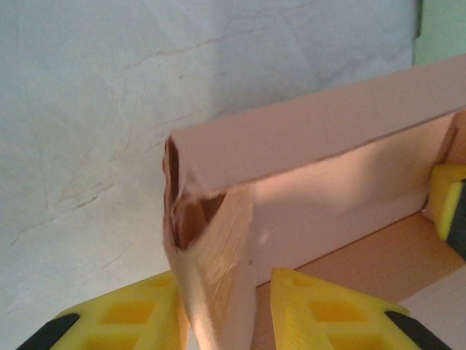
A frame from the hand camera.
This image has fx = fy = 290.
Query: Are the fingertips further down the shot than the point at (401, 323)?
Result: No
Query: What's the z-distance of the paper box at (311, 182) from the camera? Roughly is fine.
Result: 125 millimeters
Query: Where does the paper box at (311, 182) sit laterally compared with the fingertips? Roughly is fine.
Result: Right 35 millimeters
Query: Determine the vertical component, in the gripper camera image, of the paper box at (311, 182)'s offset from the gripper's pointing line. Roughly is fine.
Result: Up 15 millimeters
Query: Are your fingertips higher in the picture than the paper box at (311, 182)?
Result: No
